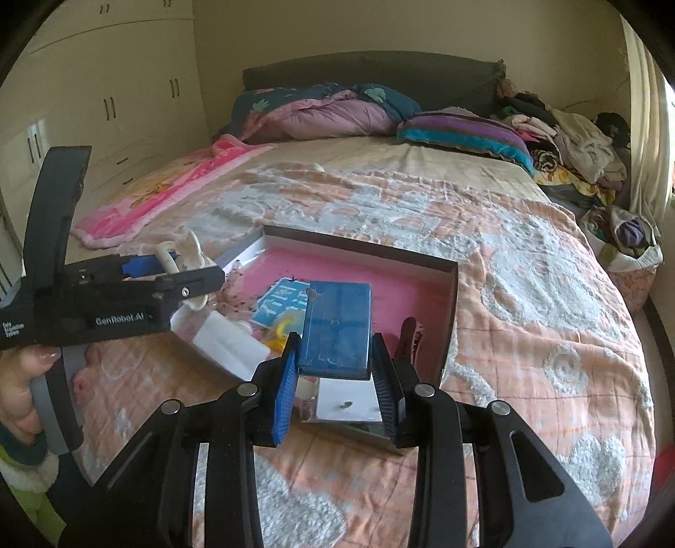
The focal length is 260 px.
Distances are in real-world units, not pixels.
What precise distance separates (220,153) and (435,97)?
58.95 inches

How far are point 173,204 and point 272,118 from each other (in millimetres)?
727

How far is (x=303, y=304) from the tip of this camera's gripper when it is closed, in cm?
17.6

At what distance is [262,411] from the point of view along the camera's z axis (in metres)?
0.070

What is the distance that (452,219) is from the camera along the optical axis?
1.491ft

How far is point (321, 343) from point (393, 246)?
312 mm

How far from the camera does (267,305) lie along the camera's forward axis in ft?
1.004

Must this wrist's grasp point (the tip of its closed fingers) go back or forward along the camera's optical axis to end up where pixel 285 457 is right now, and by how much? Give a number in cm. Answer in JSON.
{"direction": "forward", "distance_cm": 4.4}

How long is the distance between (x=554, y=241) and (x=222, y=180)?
3.090ft

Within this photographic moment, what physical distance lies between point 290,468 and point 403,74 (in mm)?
2108

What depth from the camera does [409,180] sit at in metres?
0.609

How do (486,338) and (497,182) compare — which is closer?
(486,338)

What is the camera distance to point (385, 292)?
313 mm

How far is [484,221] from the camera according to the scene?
0.449 m

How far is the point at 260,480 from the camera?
0.156 metres

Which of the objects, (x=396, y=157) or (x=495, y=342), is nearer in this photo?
(x=495, y=342)

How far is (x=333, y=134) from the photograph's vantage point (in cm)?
114.5

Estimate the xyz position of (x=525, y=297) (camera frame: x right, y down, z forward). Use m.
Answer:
(0.258, 0.028, 0.284)

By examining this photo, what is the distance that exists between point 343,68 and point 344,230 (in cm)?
186.7

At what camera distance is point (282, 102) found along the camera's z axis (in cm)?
106.3

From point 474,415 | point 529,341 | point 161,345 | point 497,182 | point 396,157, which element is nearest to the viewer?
point 474,415

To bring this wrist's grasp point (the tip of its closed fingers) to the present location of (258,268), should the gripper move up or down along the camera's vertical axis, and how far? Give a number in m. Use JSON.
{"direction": "up", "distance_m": 0.048}

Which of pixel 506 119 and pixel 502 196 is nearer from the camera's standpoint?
pixel 502 196

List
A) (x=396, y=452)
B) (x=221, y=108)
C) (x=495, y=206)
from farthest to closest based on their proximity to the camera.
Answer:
(x=221, y=108) → (x=495, y=206) → (x=396, y=452)

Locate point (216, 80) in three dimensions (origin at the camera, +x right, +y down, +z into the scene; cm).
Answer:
(-124.1, -204.6, 189.9)

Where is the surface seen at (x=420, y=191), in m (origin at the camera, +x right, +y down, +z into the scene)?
(0.198, -0.199, 0.562)

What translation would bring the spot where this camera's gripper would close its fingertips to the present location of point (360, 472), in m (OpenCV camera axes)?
(0.019, 0.118, 0.031)
